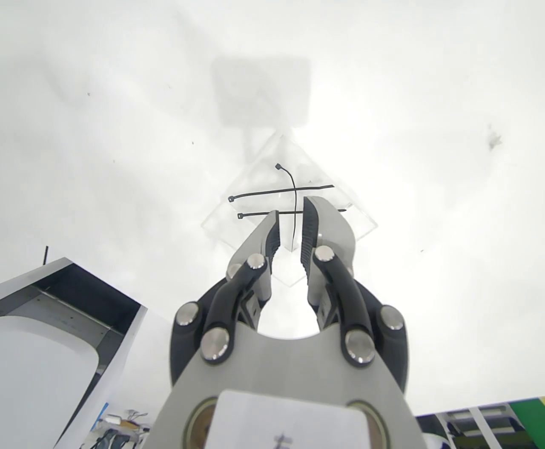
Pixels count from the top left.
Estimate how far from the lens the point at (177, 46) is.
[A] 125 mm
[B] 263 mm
[A] 125 mm
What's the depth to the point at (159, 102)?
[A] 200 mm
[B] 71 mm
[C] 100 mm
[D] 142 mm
[D] 142 mm
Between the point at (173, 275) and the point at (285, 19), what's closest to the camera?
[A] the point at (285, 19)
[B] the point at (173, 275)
[A] the point at (285, 19)
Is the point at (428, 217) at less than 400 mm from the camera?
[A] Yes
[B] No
[A] Yes
